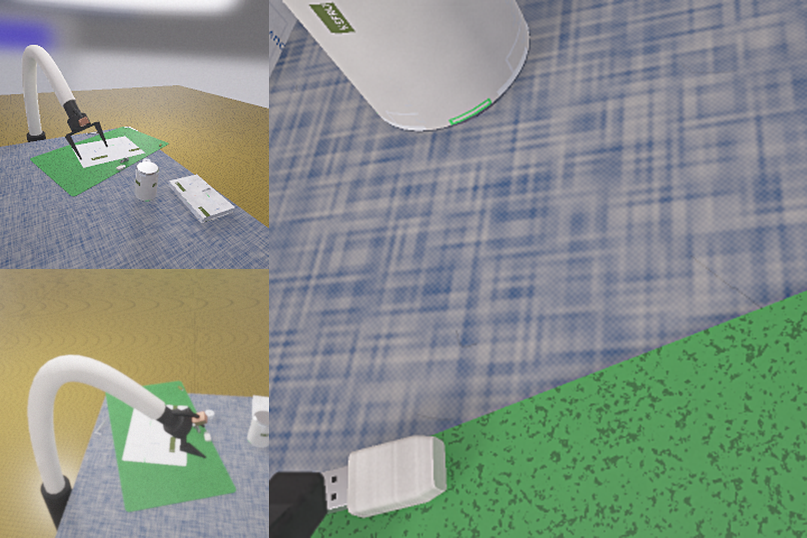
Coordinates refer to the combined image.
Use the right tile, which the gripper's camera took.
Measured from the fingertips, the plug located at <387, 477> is 0.12 m away.
